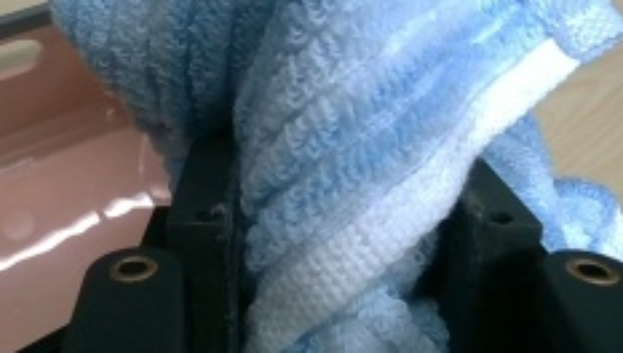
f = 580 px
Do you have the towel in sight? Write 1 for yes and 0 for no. 1
